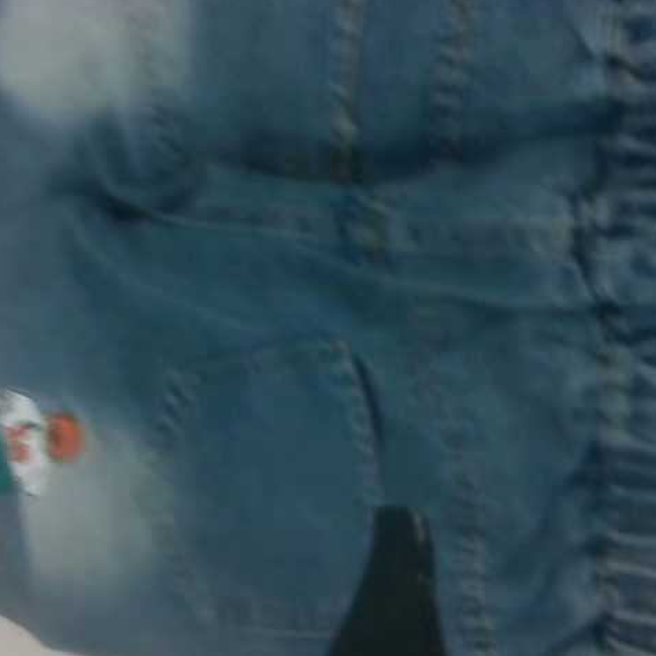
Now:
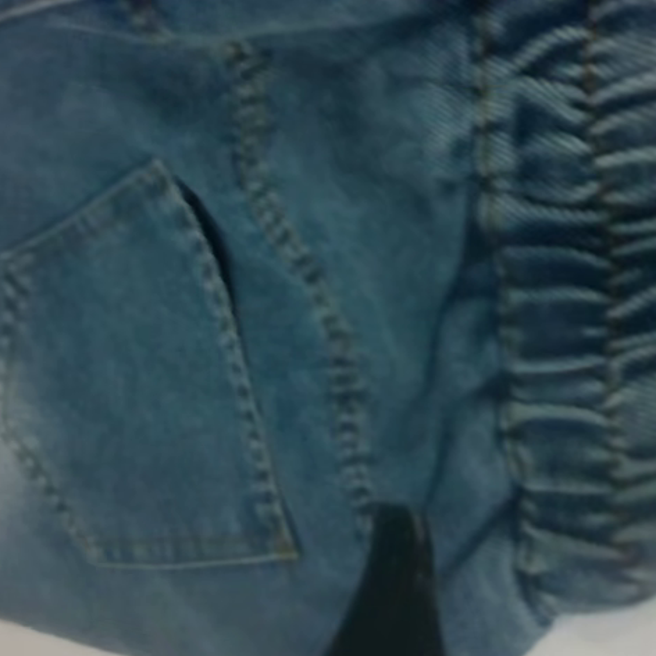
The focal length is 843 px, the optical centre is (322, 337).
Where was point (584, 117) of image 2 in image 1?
out of view
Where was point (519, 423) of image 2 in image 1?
[611, 572]
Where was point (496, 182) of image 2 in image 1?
[614, 420]
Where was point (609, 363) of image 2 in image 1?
out of view
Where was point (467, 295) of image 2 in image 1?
[582, 483]
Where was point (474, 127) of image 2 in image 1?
[602, 382]
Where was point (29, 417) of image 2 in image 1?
[172, 499]
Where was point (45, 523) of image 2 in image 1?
[166, 585]
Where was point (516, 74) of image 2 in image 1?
[634, 357]
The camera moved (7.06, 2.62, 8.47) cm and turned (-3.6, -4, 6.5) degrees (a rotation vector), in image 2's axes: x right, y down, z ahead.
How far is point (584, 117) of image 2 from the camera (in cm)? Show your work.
Same point in image 1: out of view, so can't triangulate
Depth: about 14.2 cm
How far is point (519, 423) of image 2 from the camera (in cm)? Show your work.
Same point in image 1: (611, 572)
Lens distortion: small
Without the rotation = (611, 572) rotated by (3.6, 4, -6.5) degrees = (696, 484)
Parallax in x = 696 - 519 = 177 px
Pixels from centre = 696 - 322 = 374 px
Depth = (focal length * move right - pixels from centre * move ahead) / parallax = (843 * 7.06 - 374 * 8.47) / 177 = (5951.58 - 3167.78) / 177 = 2783.8 / 177 = 15.7 cm
